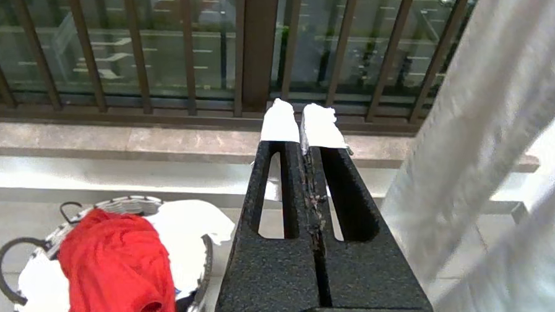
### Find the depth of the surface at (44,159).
45.0 inches.

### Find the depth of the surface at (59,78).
42.3 inches.

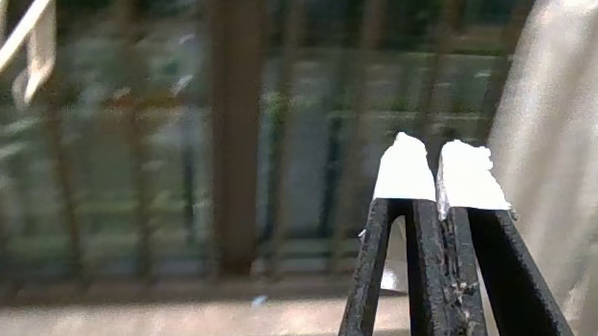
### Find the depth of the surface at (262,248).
50.0 inches.

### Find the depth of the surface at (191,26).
39.3 inches.

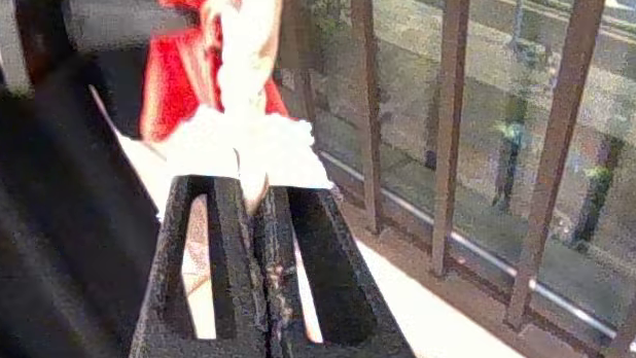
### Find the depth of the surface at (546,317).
38.3 inches.

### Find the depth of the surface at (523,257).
35.3 inches.

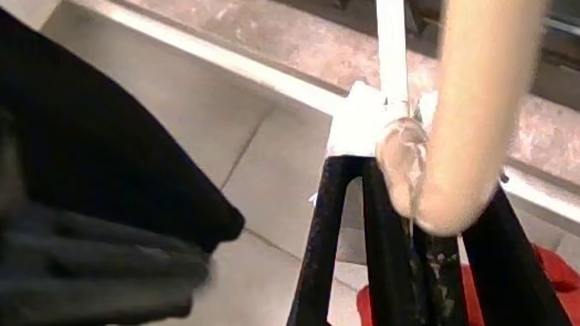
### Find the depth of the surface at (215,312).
50.4 inches.

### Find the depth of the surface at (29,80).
19.7 inches.

